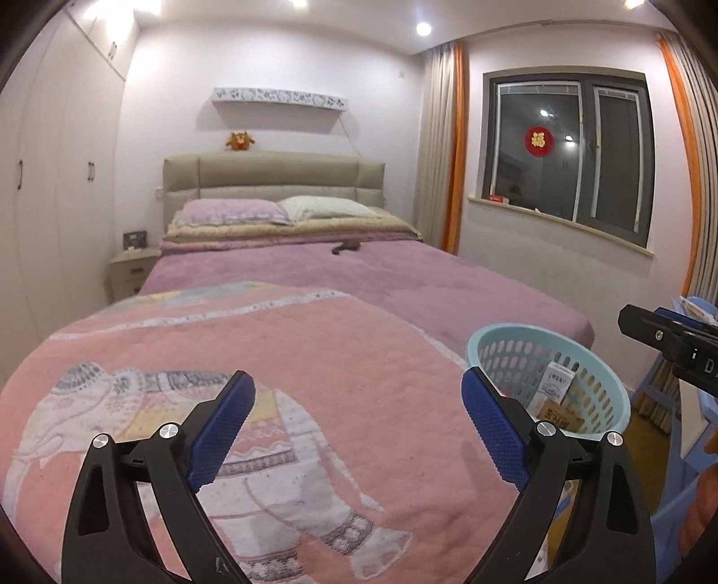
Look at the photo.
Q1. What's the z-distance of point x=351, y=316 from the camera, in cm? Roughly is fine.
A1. 34 centimetres

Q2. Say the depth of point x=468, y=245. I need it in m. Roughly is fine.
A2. 2.28 metres

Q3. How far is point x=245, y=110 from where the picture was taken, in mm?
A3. 1718 millimetres

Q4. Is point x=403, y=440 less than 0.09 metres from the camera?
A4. no

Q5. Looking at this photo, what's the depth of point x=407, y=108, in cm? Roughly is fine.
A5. 234 centimetres

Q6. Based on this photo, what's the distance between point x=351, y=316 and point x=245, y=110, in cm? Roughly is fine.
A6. 225 centimetres

